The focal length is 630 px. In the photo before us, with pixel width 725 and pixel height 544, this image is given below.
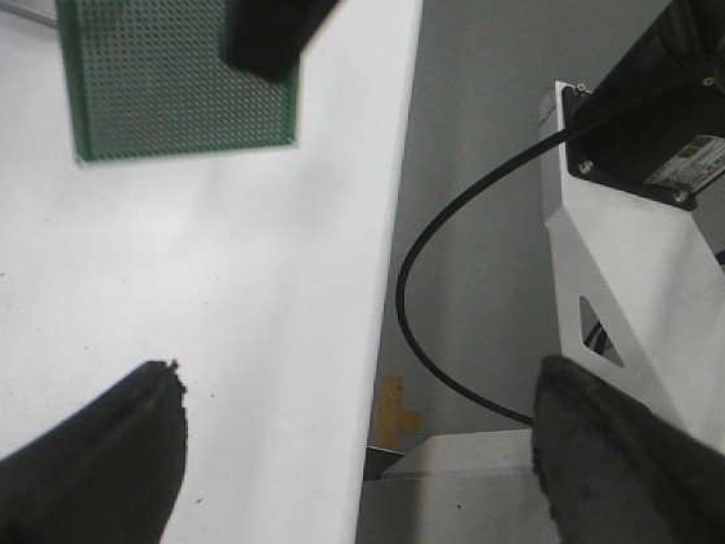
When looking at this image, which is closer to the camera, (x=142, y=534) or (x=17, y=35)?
(x=142, y=534)

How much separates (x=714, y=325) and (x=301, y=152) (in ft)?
0.963

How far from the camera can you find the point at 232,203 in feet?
1.029

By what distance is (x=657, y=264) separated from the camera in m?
0.411

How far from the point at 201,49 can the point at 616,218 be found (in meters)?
0.288

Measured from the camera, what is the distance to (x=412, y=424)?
1.078m

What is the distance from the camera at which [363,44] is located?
1.328 feet

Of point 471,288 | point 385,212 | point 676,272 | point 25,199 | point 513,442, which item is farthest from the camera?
point 471,288

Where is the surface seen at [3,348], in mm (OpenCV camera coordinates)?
(-140, 30, 246)

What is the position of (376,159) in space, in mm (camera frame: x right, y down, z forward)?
(8, -65, 360)

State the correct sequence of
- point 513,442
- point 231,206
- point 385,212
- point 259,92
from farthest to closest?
point 513,442
point 385,212
point 231,206
point 259,92

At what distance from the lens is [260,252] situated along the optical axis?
305mm

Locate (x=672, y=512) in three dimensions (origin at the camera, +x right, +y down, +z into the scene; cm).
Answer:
(3.4, 2.6, 7.1)

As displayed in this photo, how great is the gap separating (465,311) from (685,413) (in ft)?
2.786

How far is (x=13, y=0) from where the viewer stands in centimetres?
33.0

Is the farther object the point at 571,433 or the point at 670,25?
the point at 670,25

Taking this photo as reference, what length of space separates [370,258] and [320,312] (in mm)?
43

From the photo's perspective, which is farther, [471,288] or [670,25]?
[471,288]

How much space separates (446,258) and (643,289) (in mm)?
905

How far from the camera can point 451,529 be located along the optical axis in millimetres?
641

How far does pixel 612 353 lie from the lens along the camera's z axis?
44.9cm

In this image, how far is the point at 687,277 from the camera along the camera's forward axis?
0.418 meters

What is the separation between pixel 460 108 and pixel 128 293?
1343 mm
